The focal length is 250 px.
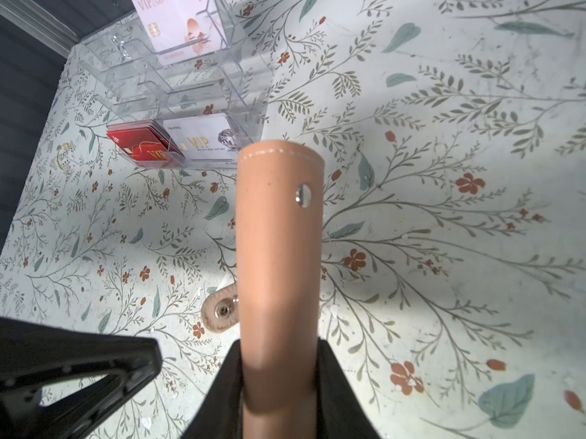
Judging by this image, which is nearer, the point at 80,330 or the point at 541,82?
the point at 541,82

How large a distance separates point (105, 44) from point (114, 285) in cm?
46.4

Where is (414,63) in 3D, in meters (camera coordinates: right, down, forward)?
(0.100, -0.121, 0.205)

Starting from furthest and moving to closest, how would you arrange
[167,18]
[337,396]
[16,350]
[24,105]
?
[24,105], [167,18], [16,350], [337,396]

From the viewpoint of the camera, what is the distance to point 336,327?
0.187m

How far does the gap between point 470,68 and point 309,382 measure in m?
0.227

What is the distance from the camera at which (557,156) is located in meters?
0.157

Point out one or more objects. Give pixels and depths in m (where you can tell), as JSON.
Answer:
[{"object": "clear acrylic box", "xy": [187, 87]}, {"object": "white VIP card", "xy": [201, 138], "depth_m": 0.243}, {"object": "floral bench", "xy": [476, 266], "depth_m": 0.161}, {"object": "peach card holder", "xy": [277, 266], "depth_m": 0.070}]

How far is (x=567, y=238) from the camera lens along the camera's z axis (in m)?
0.147

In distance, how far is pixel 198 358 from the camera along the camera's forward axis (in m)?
0.231

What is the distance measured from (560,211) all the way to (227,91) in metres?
0.244

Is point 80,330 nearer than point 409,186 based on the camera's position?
No

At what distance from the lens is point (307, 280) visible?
0.237 ft

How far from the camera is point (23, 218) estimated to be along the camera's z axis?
46.5cm

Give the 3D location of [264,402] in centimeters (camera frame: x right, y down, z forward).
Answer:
(-0.8, 4.8, 6.9)

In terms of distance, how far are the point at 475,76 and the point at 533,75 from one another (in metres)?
0.031

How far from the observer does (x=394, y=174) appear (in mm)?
193

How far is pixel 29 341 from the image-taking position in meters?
0.095
